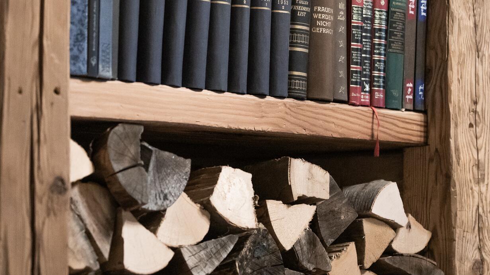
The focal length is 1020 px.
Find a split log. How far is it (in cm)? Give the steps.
Position in the image: (139, 170)
Opposite edges: (97, 139), (178, 197)
Size in the image = √((178 - 97)² + (197 - 139)²) = 100 px
Actual size ≈ 13.9 cm
Depth = focal length · actual size / size in the image = 1020 · 13.9 / 100 = 141.8 cm
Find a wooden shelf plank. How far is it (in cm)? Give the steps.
Position in the image: (243, 114)
Opposite edges: (71, 99), (424, 133)
Size in the image = √((424 - 71)² + (133 - 99)²) = 355 px
Actual size ≈ 53.5 cm
Depth = focal length · actual size / size in the image = 1020 · 53.5 / 355 = 153.7 cm
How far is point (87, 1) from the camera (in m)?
1.41
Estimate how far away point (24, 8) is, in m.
1.34
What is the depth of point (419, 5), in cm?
175.3
